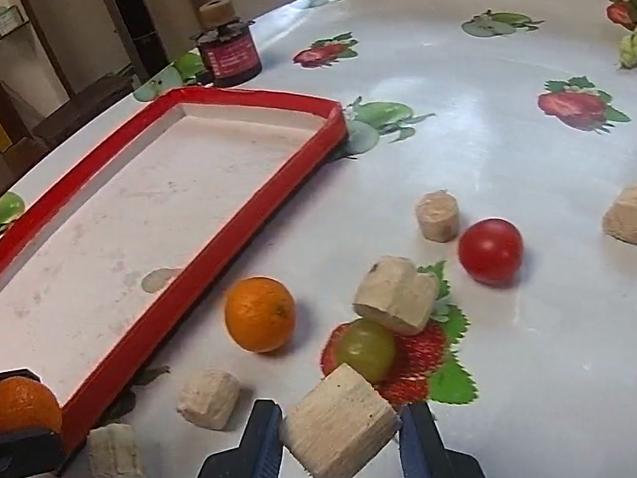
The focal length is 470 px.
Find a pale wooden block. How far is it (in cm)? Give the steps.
Position in the image: (340, 424)
Opposite edges: (302, 463), (375, 390)
Size in pixels = √((375 - 302)² + (463 - 390)²) = 103 px
Physical size ≈ 2.7 cm
Distance from the camera = focal length · physical size / size in pixels = 470 · 2.7 / 103 = 12.3 cm
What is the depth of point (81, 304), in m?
0.28
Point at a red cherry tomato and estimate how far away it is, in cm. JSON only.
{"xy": [492, 245], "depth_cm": 21.3}
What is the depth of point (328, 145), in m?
0.31
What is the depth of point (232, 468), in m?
0.09
